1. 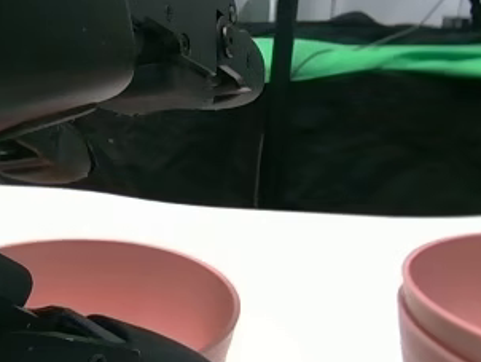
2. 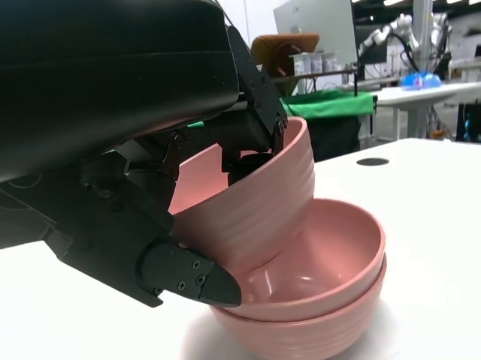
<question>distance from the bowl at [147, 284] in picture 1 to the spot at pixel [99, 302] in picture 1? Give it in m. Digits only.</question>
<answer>0.02</answer>
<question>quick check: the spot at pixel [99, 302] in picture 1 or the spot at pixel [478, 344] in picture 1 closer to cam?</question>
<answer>spot at pixel [478, 344] in picture 1</answer>
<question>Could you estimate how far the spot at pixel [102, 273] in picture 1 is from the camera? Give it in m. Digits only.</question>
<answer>0.26</answer>
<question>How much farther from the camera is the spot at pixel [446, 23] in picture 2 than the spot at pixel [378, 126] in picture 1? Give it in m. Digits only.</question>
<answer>1.60</answer>
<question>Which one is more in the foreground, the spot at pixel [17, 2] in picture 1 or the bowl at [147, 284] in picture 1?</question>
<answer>spot at pixel [17, 2] in picture 1</answer>
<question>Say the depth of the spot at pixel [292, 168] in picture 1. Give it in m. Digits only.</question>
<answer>0.84</answer>
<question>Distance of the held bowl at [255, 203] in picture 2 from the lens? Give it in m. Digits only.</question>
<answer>0.13</answer>
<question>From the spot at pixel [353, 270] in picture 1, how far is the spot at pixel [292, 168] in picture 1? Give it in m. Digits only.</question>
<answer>0.44</answer>
